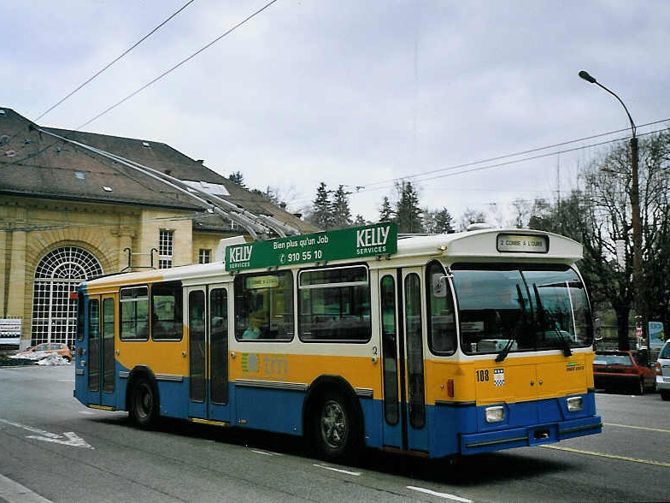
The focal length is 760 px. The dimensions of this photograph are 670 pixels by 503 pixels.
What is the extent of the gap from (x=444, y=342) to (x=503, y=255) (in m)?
1.09

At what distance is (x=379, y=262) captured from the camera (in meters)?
8.05

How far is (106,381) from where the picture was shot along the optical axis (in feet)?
43.0

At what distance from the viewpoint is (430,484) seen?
7261 millimetres

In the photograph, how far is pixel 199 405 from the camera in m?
10.7

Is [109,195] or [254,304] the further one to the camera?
[109,195]

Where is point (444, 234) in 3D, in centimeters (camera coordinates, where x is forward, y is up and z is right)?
(755, 16, 108)

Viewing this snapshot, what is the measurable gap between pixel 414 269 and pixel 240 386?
3.46 metres

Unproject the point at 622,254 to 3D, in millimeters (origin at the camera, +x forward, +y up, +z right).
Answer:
(7290, -29, 2742)

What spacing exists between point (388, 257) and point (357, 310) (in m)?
0.73

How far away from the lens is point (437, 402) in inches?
285

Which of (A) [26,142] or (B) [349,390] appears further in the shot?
(A) [26,142]

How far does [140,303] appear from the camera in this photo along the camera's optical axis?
40.2 ft

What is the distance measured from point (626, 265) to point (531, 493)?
7.48 ft

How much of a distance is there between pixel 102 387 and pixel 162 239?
33.1ft

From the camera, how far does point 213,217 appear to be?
42.0 feet

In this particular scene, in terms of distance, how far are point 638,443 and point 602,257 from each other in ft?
8.98

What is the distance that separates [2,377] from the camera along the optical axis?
24.9 meters

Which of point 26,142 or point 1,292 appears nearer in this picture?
point 26,142

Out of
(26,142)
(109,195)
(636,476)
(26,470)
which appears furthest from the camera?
(109,195)

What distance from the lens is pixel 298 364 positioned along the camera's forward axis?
8.99 meters

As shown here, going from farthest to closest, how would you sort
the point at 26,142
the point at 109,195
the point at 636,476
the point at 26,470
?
the point at 109,195 > the point at 26,142 > the point at 26,470 > the point at 636,476

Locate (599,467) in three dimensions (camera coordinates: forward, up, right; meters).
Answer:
(7.91, -2.23, 2.74)
